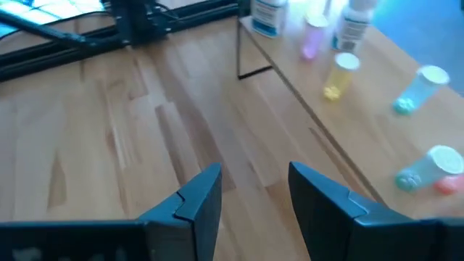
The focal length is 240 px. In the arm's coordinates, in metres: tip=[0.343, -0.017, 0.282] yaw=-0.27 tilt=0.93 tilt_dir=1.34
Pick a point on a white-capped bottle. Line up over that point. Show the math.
White-capped bottle: pixel (357, 15)
Going straight down, the gripper lands at: (252, 248)
Gap right in the image ≈ 0.147 m
Gap up in the image ≈ 0.256 m
Image right, in the arm's axes = (cos(yaw), sin(yaw)) = (cos(-0.27), sin(-0.27)) = (0.964, -0.267)
Image up, in the arm's axes = (-sin(yaw), cos(yaw)) = (0.267, 0.964)
Move = gap right × image right + gap up × image up = 0.147 × (0.964, -0.267) + 0.256 × (0.267, 0.964) = (0.210, 0.208) m
New position = tip + move = (0.343, -0.017) + (0.210, 0.208) = (0.553, 0.191) m
Distance to move = √(0.210² + 0.208²) = 0.296 m
Lined up before the move (within 0.02 m)? 0.296 ≥ 0.02, so no
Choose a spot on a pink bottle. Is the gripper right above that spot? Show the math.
Pink bottle: pixel (316, 21)
Going straight down, the gripper lands at: (252, 248)
Gap right in the image ≈ 0.088 m
Gap up in the image ≈ 0.239 m
Image right, in the arm's axes = (cos(yaw), sin(yaw)) = (cos(-0.27), sin(-0.27)) = (0.964, -0.267)
Image up, in the arm's axes = (-sin(yaw), cos(yaw)) = (0.267, 0.964)
Move = gap right × image right + gap up × image up = 0.088 × (0.964, -0.267) + 0.239 × (0.267, 0.964) = (0.149, 0.207) m
New position = tip + move = (0.343, -0.017) + (0.149, 0.207) = (0.492, 0.190) m
Distance to move = √(0.149² + 0.207²) = 0.255 m
Lined up (within 0.02 m)? 0.255 ≥ 0.02, so no
